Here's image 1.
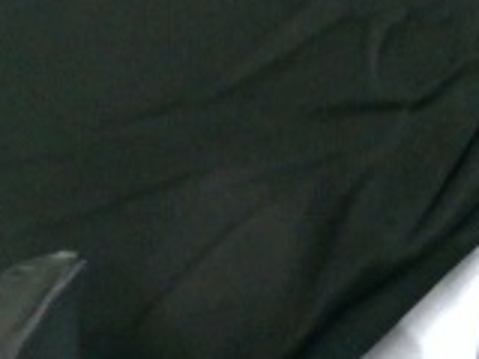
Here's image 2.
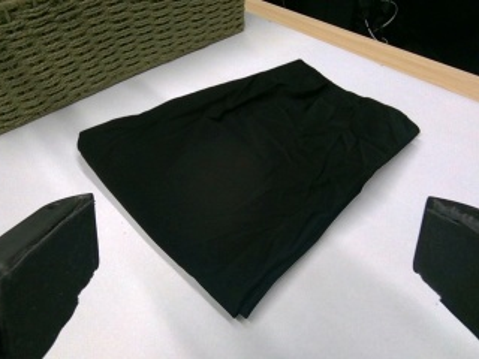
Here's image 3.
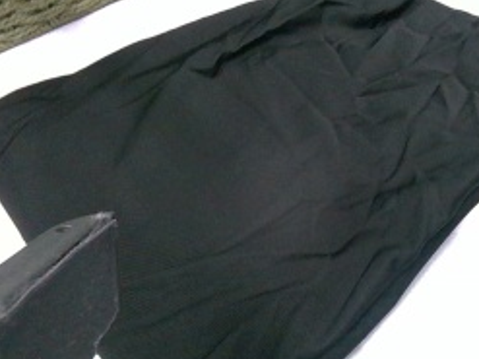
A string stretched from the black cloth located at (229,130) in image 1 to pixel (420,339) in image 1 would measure 57mm.
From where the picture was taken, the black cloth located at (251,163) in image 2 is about 288mm away.
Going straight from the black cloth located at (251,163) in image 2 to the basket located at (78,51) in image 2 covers 239mm.
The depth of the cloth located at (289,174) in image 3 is 189mm.
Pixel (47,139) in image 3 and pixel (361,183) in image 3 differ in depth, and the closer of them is pixel (361,183) in image 3.
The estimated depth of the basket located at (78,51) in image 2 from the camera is 354mm.
